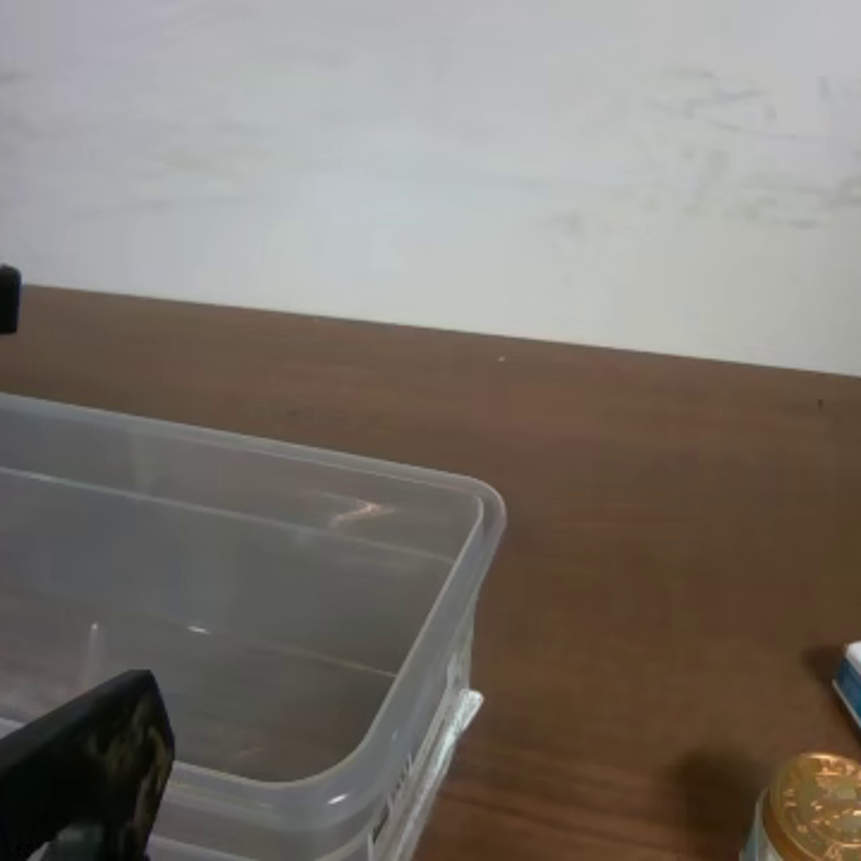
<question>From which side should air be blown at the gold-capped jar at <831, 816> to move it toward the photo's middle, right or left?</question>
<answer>Right</answer>
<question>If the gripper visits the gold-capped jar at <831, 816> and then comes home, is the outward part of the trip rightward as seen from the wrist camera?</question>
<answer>Yes</answer>
